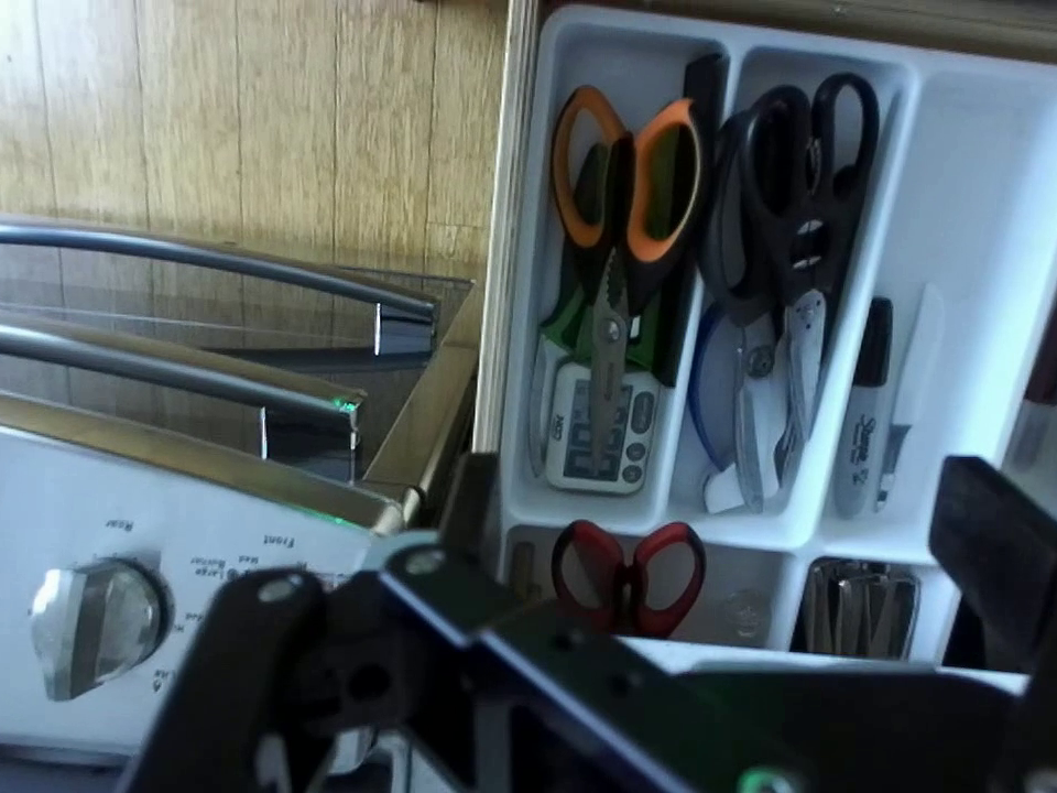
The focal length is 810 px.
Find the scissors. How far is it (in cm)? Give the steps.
Location: (622, 612)
Opposite edges: (552, 577), (702, 581)
Size in the image = sqrt((702 - 552)^2 + (581 - 577)^2) = 150 px
Actual size ≈ 9.2 cm
Depth = focal length * actual size / size in the image = 810 * 9.2 / 150 = 49.7 cm
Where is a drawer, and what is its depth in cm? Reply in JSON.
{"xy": [1009, 95], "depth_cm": 42.8}
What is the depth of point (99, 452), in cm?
36.2
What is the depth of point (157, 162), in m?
1.164
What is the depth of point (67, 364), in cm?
47.3
